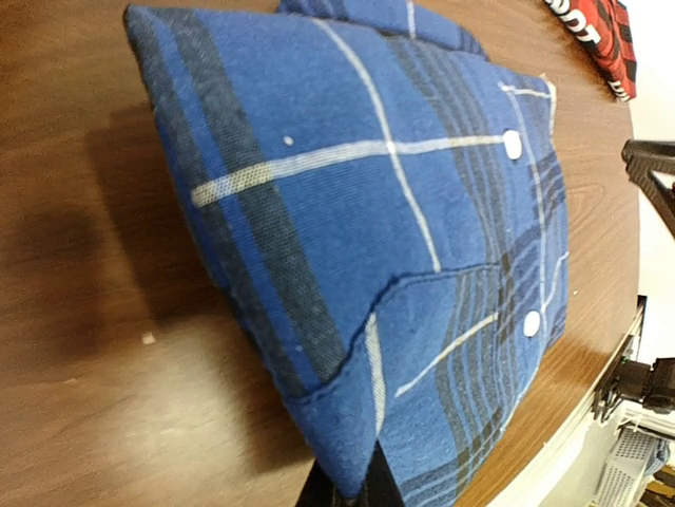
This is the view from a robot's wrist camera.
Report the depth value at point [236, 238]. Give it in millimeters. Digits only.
72
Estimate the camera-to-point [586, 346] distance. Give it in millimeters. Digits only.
373
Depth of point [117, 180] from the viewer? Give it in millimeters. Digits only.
111
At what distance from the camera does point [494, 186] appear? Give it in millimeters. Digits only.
156
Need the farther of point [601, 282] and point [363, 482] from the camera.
point [601, 282]
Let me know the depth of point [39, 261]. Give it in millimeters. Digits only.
97
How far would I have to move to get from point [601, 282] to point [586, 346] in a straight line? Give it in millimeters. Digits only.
86
